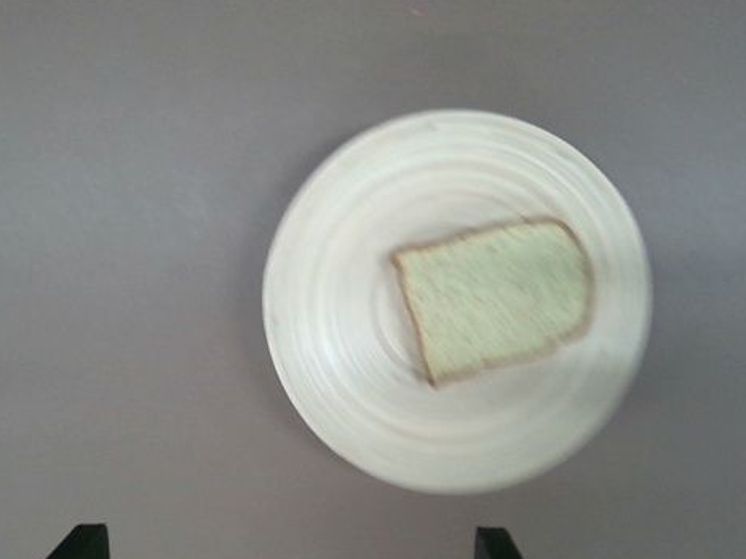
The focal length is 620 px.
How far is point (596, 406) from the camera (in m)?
0.52
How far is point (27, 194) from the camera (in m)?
0.52
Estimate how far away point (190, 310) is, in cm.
53.7
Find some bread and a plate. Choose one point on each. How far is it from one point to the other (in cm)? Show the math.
Bread: at (497, 294), depth ≈ 49.5 cm
Plate: at (424, 178), depth ≈ 49.3 cm
Difference across the image ≈ 11.0 cm
Depth difference = 49.5 - 49.3 = 0.2 cm
Distance = sqrt(difference across the image^2 + depth difference^2) = sqrt(11.0^2 + 0.2^2) = 11.0 cm
